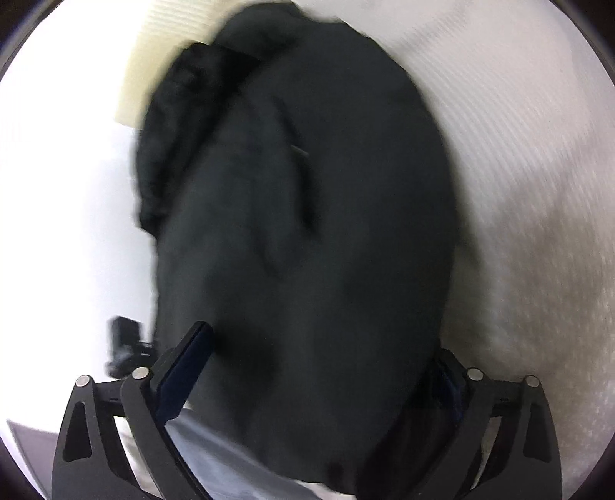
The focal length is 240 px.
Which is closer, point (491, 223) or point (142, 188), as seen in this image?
point (491, 223)

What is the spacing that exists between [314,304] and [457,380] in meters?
0.067

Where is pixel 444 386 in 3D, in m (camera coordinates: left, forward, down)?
(-0.054, 0.069, 0.051)

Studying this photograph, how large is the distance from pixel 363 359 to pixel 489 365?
58 mm

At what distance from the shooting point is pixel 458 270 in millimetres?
86

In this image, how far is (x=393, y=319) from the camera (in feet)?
0.260

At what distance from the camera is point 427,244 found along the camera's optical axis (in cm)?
8.1

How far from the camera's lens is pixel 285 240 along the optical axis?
0.389 ft

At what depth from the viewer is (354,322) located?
0.282 ft

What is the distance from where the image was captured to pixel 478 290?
0.078m

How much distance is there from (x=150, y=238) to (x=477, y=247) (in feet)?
5.727

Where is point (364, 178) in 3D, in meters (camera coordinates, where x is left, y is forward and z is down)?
(-0.026, 0.099, -0.034)

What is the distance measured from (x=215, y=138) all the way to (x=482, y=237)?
262 millimetres

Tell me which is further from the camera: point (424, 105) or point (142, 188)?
point (142, 188)

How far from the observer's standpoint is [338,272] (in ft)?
0.311

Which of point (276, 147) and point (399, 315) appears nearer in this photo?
point (399, 315)

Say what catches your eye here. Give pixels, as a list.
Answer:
- cream ribbed pillow (162, 50)

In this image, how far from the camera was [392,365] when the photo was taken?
7.5 cm
